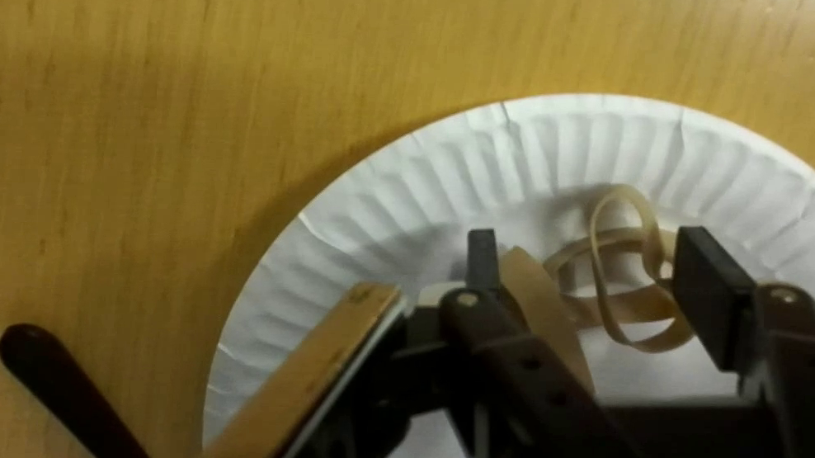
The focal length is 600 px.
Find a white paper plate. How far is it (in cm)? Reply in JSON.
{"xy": [510, 166], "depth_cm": 17.3}
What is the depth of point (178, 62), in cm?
16.9
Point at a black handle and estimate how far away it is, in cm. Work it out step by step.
Location: (41, 364)
Edge pixels: (67, 427), (100, 394)
Size in the image = sqrt((100 - 67)^2 + (427 - 394)^2) = 47 px
True size: about 1.4 cm
Depth = focal length * true size / size in the image = 600 * 1.4 / 47 = 17.9 cm
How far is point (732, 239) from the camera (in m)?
0.184
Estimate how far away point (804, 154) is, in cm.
18.3
